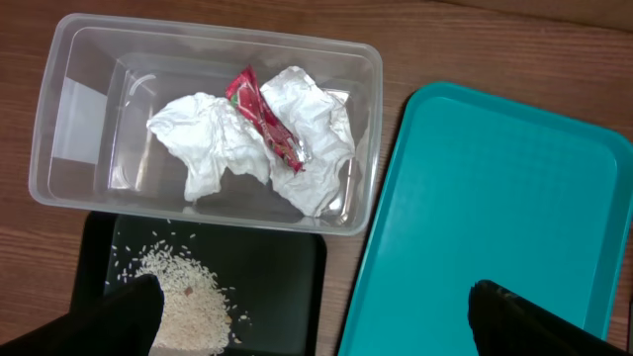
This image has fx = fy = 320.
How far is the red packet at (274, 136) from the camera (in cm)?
36.3
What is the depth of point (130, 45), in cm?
34.4
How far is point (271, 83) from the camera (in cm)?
37.7
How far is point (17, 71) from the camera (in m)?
0.41
